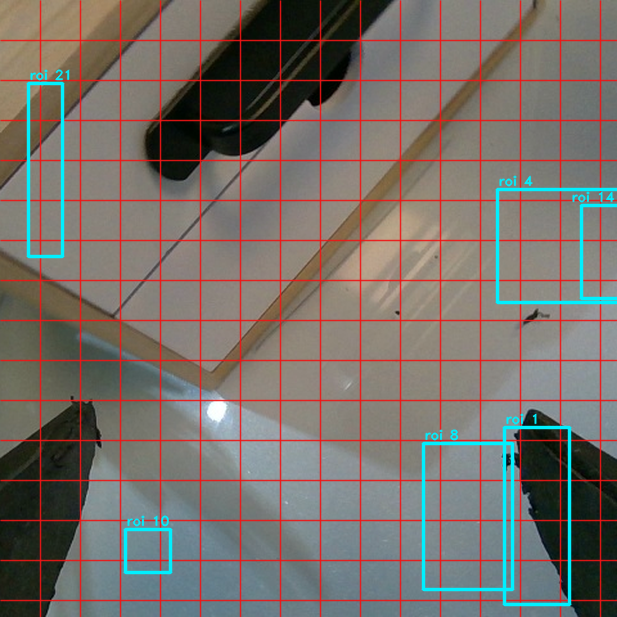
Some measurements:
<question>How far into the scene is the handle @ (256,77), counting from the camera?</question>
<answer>about 19.7 cm</answer>
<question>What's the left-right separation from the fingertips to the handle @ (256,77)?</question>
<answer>0.8 cm left</answer>
